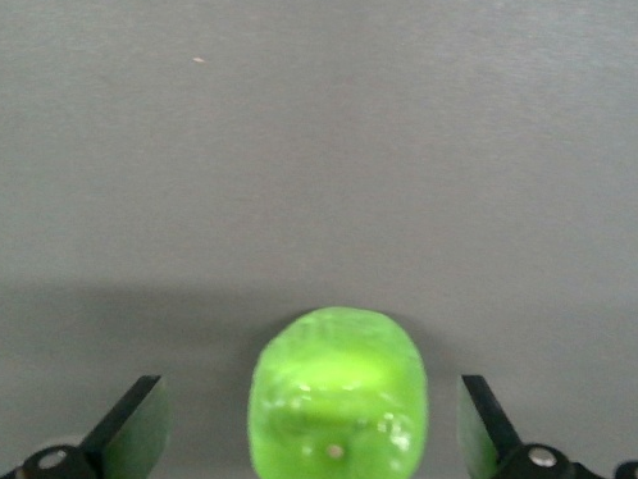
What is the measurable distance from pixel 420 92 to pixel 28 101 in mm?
185

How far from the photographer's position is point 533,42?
0.722 ft

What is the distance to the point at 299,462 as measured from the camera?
17.3 centimetres

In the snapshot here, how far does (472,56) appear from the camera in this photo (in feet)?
0.729

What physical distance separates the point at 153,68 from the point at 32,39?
5.8cm

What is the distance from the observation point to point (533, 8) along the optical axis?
0.218m

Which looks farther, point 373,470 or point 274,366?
point 274,366

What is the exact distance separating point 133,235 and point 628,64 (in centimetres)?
24.5

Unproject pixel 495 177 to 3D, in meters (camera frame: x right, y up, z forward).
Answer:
(0.083, 0.029, 0.229)

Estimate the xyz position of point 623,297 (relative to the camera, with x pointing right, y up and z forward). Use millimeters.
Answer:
(146, -28, 233)

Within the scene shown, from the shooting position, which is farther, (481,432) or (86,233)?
(86,233)

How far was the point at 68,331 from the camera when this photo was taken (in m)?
0.248

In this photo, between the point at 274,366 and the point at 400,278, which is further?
the point at 400,278

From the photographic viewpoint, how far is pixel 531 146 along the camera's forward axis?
22.6cm

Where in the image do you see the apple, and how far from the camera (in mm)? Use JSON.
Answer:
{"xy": [340, 402], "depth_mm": 173}

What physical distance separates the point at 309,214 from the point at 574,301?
134 mm

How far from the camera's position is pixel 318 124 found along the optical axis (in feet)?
0.753

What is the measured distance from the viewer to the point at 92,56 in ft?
0.756
